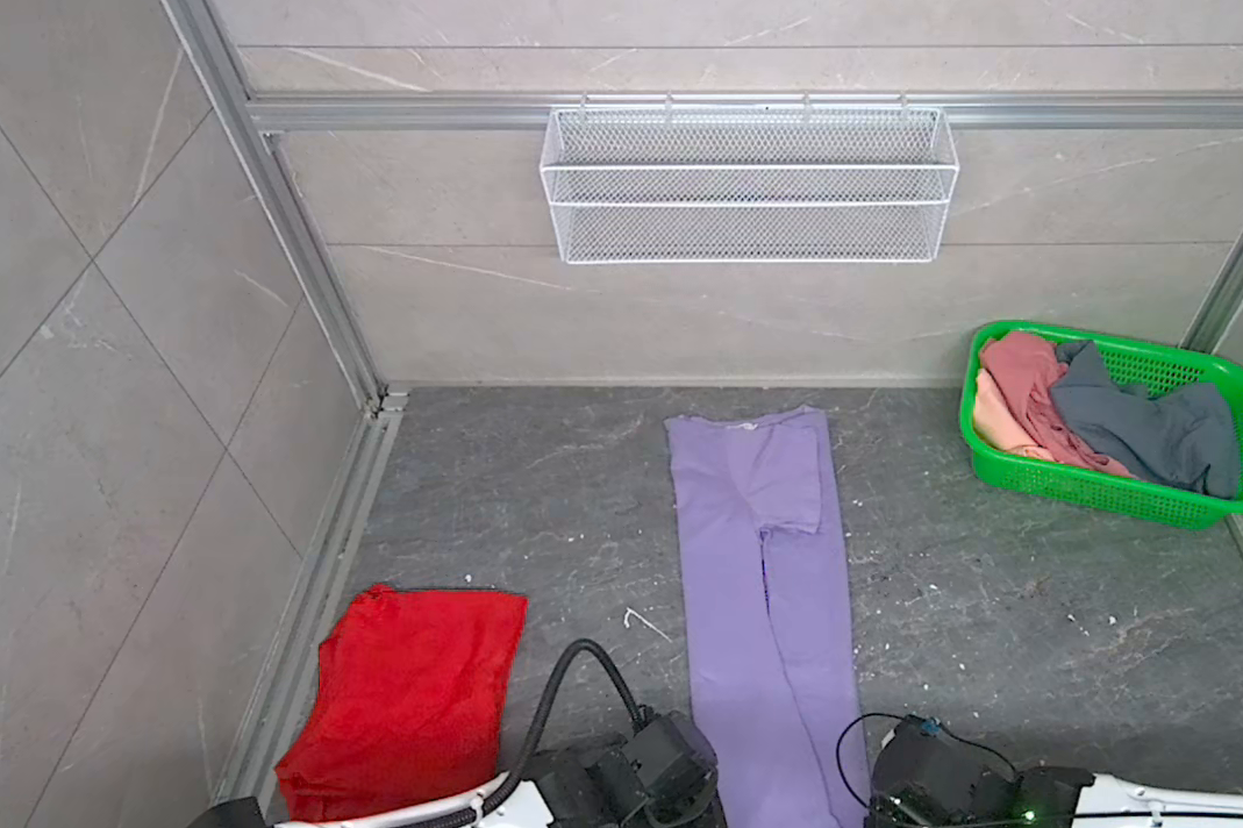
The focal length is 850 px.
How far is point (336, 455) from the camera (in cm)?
120.2
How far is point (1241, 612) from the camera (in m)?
1.003
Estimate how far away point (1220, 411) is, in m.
1.090
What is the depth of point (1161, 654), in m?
0.968
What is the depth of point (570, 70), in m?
0.907
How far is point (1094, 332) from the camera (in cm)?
118.7
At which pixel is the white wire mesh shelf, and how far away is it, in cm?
(620, 194), 89.5 cm
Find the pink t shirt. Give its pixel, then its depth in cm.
(1016, 411), 105.9 cm
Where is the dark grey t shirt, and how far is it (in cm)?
(1186, 428), 109.0 cm
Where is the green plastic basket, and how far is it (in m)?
(1099, 425), 1.058 m
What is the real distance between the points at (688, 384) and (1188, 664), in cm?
72.9
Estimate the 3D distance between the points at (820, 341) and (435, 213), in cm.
53.4
